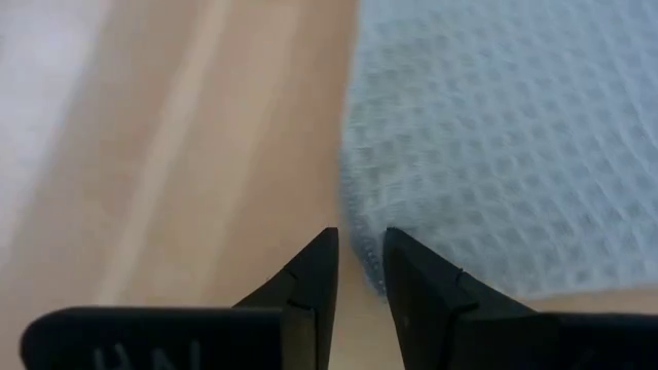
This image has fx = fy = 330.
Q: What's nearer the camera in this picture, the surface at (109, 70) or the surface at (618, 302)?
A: the surface at (618, 302)
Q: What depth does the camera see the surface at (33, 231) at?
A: around 13.7 centimeters
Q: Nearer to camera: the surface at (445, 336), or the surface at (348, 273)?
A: the surface at (445, 336)
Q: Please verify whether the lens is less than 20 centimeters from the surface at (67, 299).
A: yep
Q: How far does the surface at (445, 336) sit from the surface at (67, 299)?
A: around 14.4 centimeters
